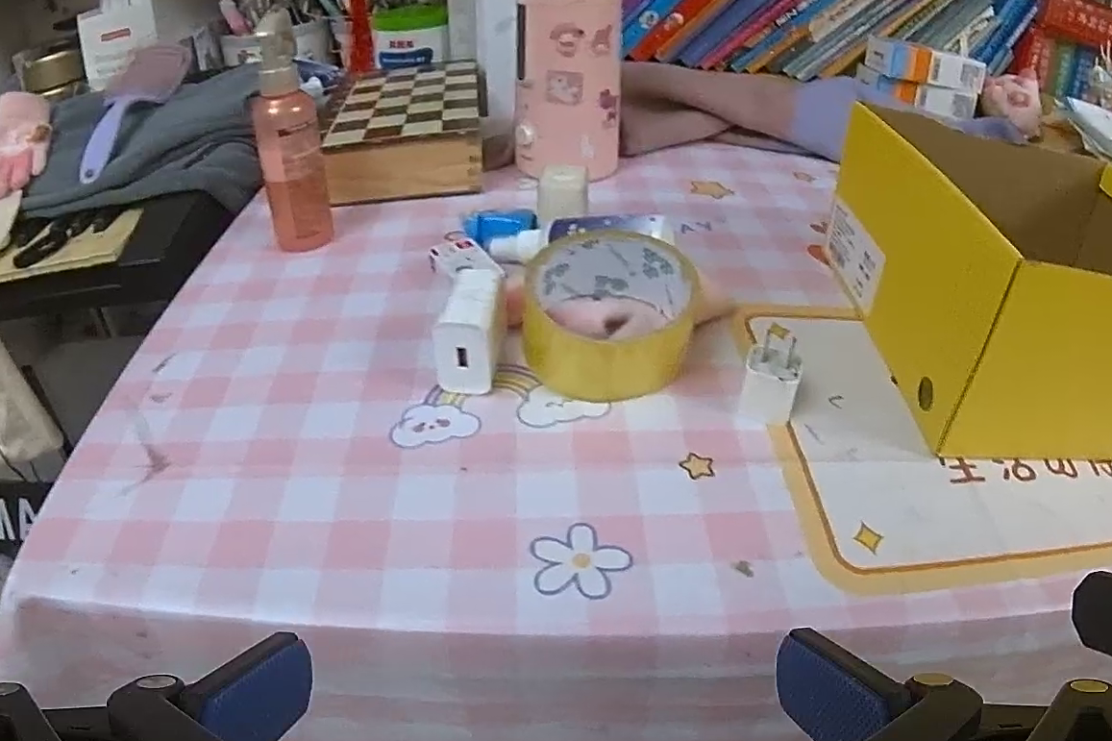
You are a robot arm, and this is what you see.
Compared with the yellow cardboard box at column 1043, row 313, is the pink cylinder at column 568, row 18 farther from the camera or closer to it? Farther.
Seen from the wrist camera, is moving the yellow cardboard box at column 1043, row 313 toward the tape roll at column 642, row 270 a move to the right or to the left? Left.
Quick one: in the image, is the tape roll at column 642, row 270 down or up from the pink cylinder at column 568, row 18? Down.
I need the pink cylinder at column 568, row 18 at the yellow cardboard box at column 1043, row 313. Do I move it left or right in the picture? Right.
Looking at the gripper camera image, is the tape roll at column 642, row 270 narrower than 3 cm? No.
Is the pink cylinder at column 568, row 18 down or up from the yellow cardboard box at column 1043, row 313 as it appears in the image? Up.
